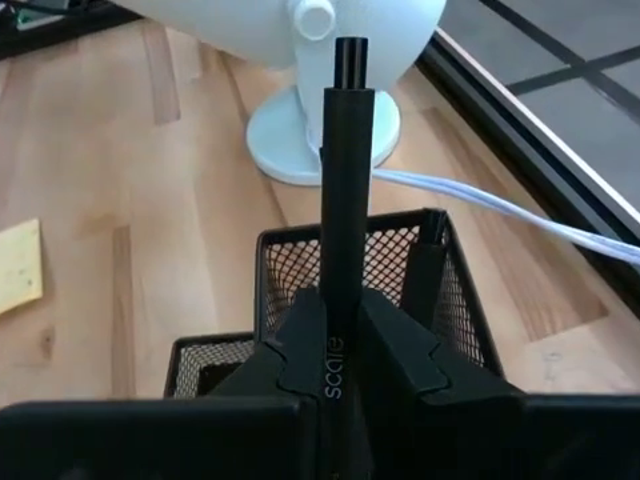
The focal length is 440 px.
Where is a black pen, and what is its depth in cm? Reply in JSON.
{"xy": [342, 200], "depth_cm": 8.9}
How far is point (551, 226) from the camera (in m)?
0.187
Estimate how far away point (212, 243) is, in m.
0.256
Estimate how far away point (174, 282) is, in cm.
24.3
